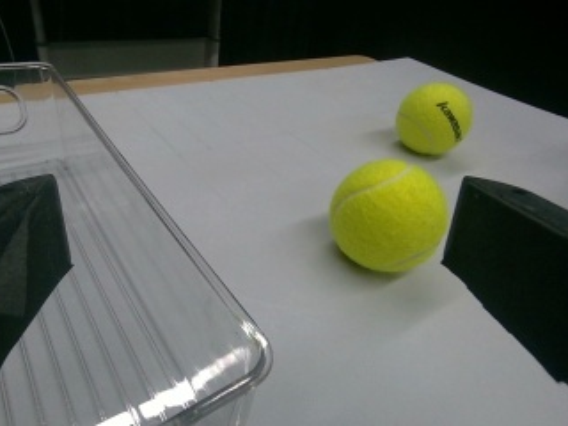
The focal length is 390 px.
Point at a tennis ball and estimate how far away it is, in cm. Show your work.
Position in the image: (387, 208)
Endpoints: (388, 158), (388, 270)
Size in pixels = 270 - 158 = 112 px
Actual size ≈ 6.3 cm
Depth = focal length · actual size / size in pixels = 390 · 6.3 / 112 = 21.9 cm
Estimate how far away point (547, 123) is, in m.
0.505
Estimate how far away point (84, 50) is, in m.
1.501
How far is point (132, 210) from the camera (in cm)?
18.8
